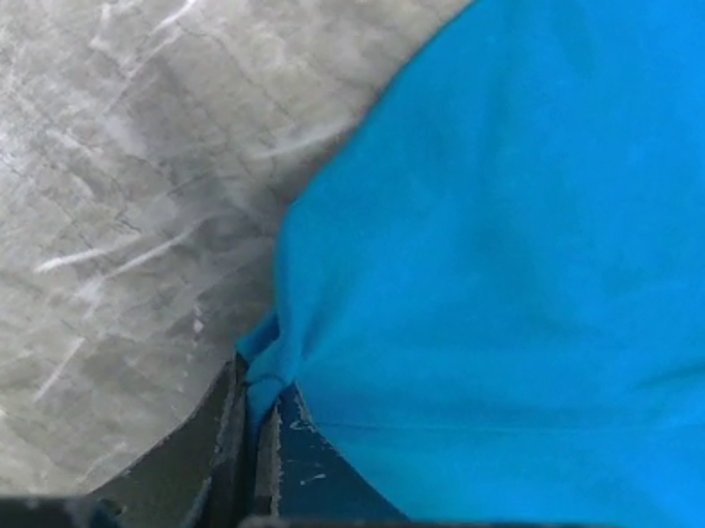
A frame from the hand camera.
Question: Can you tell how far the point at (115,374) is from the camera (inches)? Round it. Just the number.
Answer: 7

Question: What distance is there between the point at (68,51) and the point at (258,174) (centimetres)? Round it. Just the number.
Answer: 5

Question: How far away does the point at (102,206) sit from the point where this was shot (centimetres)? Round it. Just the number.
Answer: 15

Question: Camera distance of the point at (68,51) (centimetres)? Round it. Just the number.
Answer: 14

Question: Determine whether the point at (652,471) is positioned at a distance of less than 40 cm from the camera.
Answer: yes

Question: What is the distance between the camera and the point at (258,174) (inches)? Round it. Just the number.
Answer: 6

